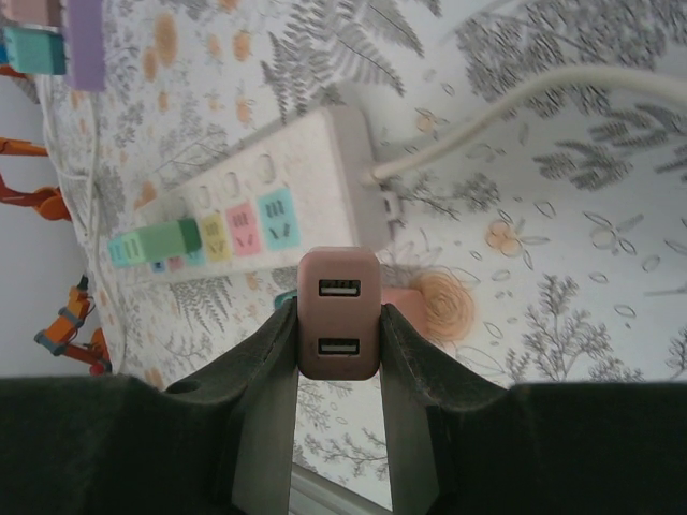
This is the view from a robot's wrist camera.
Prompt: Compute the depth of pixel (x=354, y=287) in camera coordinates.
Response: Roughly 127 mm.

Prompt: Which is at less depth: pixel (x=614, y=366) or pixel (x=134, y=65)?
Response: Pixel (x=614, y=366).

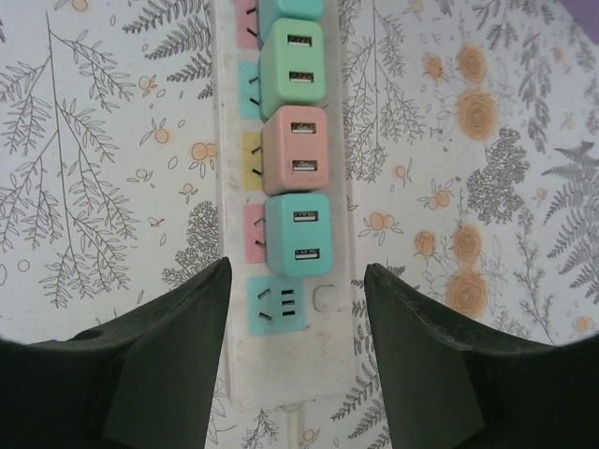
Prompt: Compute the depth of pixel (x=79, y=254) in camera coordinates.
Response: Roughly 213 mm.

Prompt: Which is at less depth: pixel (x=87, y=87) or pixel (x=356, y=349)?
Response: Pixel (x=87, y=87).

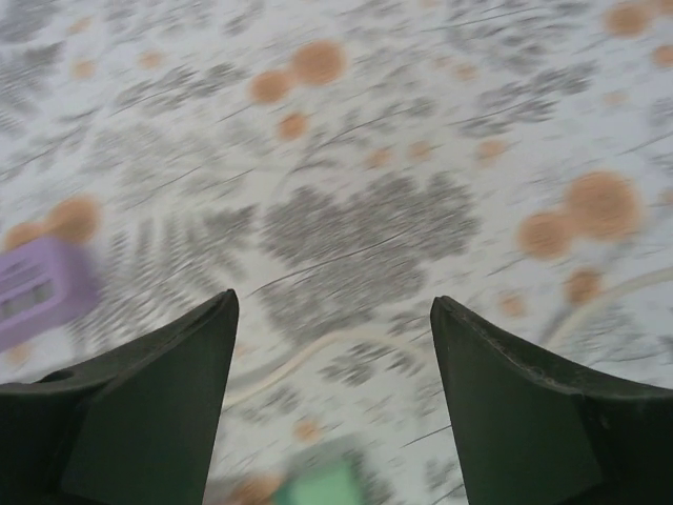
Prompt: Compute the depth of pixel (x=105, y=294) in camera coordinates.
Response: Roughly 287 mm.

Prompt: Which is at less depth: pixel (x=408, y=143) or pixel (x=590, y=361)?
Response: Pixel (x=590, y=361).

